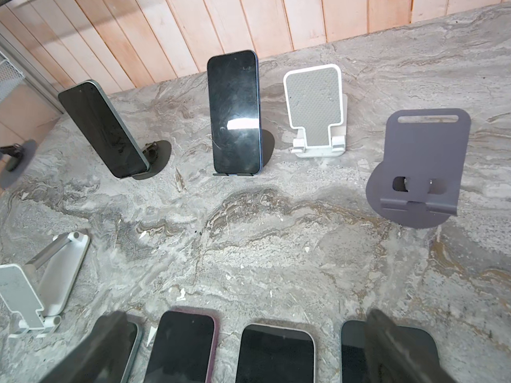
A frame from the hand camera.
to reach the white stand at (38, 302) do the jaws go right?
No
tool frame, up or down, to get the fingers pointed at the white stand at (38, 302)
To aim directly at the white stand at (38, 302), the end effector must shift, in its own frame, down.
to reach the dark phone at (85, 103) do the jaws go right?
No
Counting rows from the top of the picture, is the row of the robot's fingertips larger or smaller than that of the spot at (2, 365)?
The row number is smaller for the robot's fingertips.
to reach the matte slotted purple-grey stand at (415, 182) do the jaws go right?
Yes
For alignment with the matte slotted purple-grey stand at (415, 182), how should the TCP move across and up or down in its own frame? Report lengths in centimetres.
The alignment correction needed for the matte slotted purple-grey stand at (415, 182) in the gripper frame is 15.4 centimetres to the right and 2.5 centimetres down.
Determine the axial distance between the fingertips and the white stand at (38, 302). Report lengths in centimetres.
In the gripper's forward direction, the gap from the tips to the white stand at (38, 302) measures 17.2 centimetres.
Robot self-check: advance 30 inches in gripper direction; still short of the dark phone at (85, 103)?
No
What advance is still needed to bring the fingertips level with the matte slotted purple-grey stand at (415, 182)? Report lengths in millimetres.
Along the gripper's pointing direction, the matte slotted purple-grey stand at (415, 182) lies ahead of the fingertips by 143 millimetres.
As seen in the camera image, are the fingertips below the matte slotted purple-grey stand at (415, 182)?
Yes.
